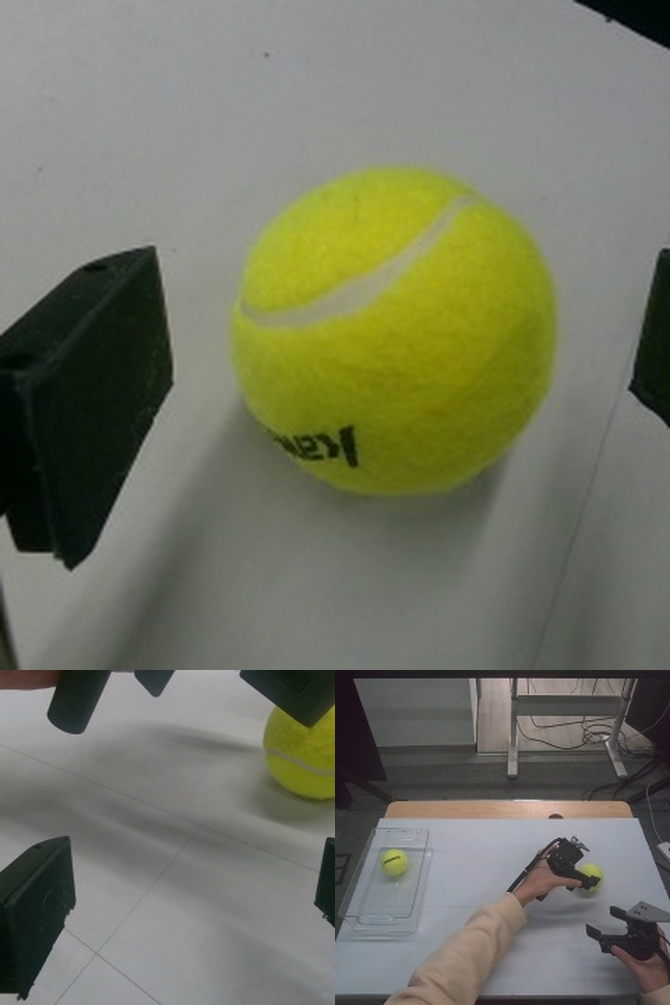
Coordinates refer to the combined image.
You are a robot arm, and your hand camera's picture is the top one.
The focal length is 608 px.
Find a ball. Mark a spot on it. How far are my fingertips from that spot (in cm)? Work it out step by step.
Where the fingertips would meet: pixel (392, 308), depth ≈ 10.8 cm
Ball: pixel (395, 331), depth ≈ 9.7 cm
Forward = object depth − fingertip depth = 9.7 − 10.8 = -1.1 cm
Right of the fingertips ≈ 0.0 cm
Down from the fingertips ≈ 0.4 cm
Straight-line distance = √(forward² + right² + down²) = √((-1.1)² + 0.0² + 0.4²) = 1.2 cm
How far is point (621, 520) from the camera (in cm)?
15.6
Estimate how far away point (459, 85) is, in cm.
22.0
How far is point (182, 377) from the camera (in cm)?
15.0
